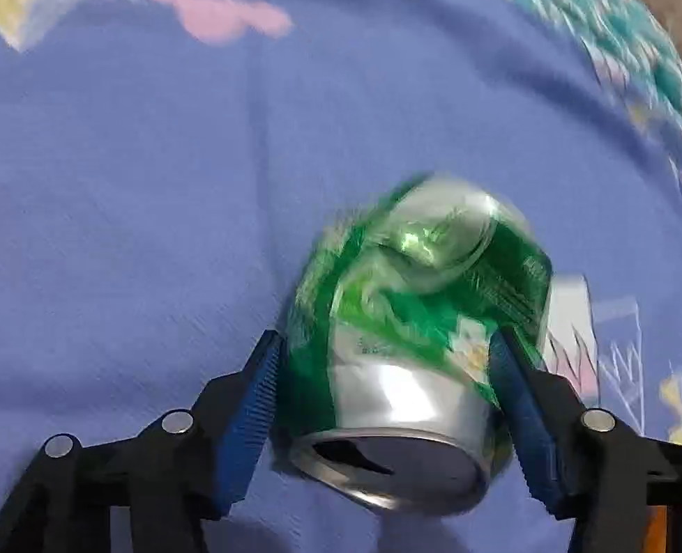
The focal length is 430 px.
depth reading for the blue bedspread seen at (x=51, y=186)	125 mm.
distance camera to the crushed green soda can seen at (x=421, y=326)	110 mm.
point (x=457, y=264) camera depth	119 mm.
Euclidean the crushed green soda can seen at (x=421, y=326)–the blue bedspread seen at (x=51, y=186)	132 mm.
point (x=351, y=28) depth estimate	226 mm.
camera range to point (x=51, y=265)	117 mm.
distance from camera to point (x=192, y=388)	125 mm.
